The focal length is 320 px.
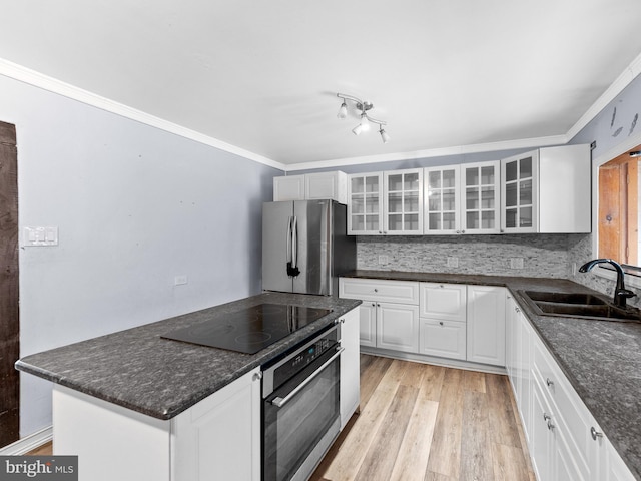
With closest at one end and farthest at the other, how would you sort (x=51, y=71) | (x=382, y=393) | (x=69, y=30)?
(x=69, y=30) → (x=51, y=71) → (x=382, y=393)

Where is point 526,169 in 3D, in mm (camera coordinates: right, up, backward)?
(1928, 661, -2957)

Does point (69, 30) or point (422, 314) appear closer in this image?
point (69, 30)

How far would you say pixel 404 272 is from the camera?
153 inches

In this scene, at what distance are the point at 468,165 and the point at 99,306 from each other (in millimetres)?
3601

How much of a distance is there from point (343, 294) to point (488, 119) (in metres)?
2.24

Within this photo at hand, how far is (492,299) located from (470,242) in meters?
0.83

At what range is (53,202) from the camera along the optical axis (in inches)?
82.8

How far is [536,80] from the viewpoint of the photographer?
2.08 metres

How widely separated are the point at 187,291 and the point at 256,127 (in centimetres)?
169

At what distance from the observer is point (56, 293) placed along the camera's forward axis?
6.90ft

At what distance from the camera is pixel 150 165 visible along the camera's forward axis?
2723 millimetres

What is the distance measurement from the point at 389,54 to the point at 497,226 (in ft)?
7.32

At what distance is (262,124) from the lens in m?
2.89

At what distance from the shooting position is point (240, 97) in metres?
2.34

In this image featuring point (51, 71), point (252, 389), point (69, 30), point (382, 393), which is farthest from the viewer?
point (382, 393)

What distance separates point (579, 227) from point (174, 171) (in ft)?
11.9

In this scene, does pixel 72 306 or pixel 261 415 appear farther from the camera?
pixel 72 306

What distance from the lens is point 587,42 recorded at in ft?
5.46

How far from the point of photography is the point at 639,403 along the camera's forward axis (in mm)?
883

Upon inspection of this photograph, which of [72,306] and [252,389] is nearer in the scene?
[252,389]

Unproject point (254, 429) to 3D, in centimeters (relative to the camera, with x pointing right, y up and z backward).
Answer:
(-25, -73, -121)

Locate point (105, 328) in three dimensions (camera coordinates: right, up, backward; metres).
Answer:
(-1.61, -0.66, -2.37)
